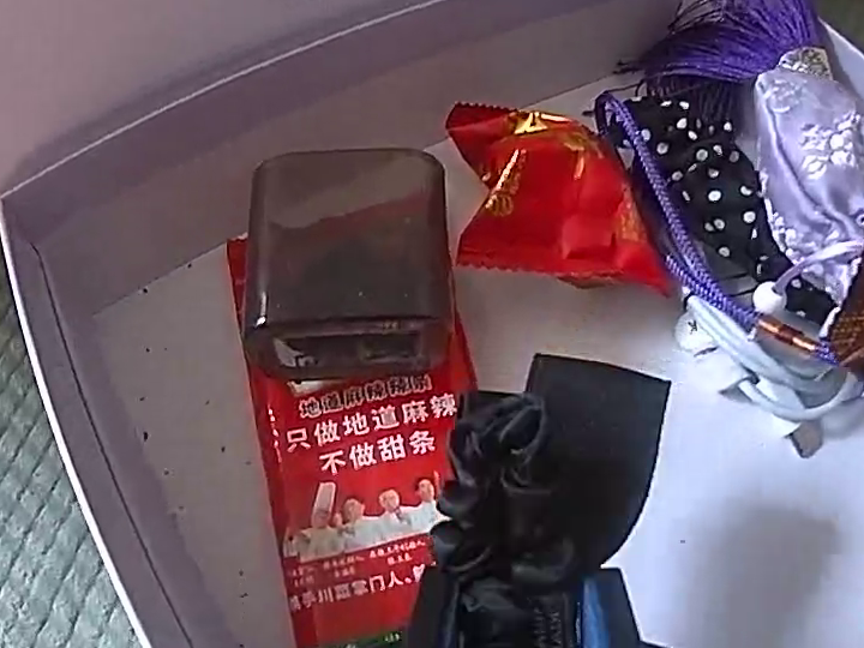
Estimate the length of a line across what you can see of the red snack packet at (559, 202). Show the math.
Actual size ≈ 4.8 cm
Opposite edges: (552, 274), (569, 119)
Size in pixels = sqrt((569 - 552)^2 + (274 - 119)^2) = 156 px
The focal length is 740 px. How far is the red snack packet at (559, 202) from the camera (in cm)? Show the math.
Distance from the camera = focal length * actual size / size in pixels = 740 * 4.8 / 156 = 22.8 cm
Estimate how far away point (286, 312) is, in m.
0.17
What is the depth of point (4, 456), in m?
0.20
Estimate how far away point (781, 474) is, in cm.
22.3
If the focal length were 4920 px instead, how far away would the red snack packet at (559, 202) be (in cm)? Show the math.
Distance from the camera = focal length * actual size / size in pixels = 4920 * 4.8 / 156 = 151.4 cm
